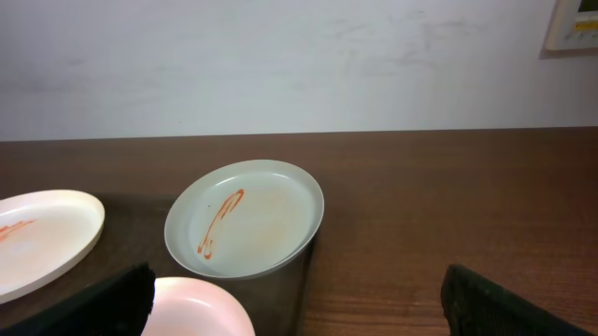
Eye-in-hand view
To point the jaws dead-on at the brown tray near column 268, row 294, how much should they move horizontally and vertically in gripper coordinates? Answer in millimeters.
left: 27 mm, down: 160 mm
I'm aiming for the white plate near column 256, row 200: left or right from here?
left
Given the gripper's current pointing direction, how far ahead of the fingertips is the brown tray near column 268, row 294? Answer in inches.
about 5.5 in
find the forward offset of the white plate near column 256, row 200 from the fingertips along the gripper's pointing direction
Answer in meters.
about 0.281 m
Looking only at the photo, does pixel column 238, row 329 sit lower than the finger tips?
yes
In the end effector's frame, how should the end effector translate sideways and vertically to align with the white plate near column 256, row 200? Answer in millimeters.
left: 56 mm, down: 139 mm
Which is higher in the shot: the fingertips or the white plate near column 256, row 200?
the white plate near column 256, row 200
